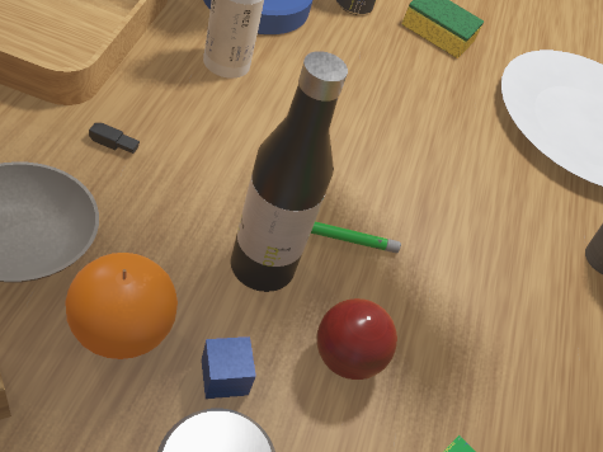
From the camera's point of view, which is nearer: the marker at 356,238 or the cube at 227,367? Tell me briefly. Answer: It looks like the cube is nearer.
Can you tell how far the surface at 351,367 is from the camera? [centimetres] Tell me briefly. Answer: 54.3 cm from the camera.
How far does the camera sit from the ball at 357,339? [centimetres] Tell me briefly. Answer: 53.7 cm from the camera.
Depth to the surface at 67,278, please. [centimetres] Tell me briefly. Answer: Its depth is about 58.5 cm.
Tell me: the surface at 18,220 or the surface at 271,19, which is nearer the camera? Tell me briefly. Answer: The surface at 18,220 is closer to the camera.
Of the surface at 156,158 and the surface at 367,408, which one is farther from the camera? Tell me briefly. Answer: The more distant is the surface at 156,158.
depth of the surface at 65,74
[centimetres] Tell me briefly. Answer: It's about 67.4 cm away.
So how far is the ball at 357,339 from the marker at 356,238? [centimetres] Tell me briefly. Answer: Best guess: 15.2 cm.
